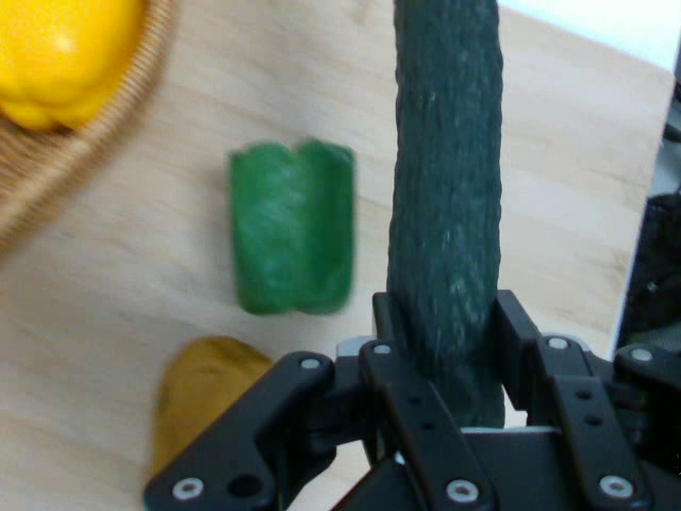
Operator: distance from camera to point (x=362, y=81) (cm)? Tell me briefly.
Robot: The camera is separated from point (x=362, y=81) by 36.6 cm.
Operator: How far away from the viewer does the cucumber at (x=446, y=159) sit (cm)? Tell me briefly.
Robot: The depth of the cucumber at (x=446, y=159) is 17.9 cm.
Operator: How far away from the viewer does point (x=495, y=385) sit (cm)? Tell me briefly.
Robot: The camera is separated from point (x=495, y=385) by 17.7 cm.
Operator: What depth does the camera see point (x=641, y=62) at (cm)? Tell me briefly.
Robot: Point (x=641, y=62) is at a depth of 39.2 cm.
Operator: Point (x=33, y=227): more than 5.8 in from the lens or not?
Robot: yes
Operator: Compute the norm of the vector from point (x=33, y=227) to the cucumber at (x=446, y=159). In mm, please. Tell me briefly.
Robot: distance from point (x=33, y=227) to the cucumber at (x=446, y=159) is roughly 228 mm
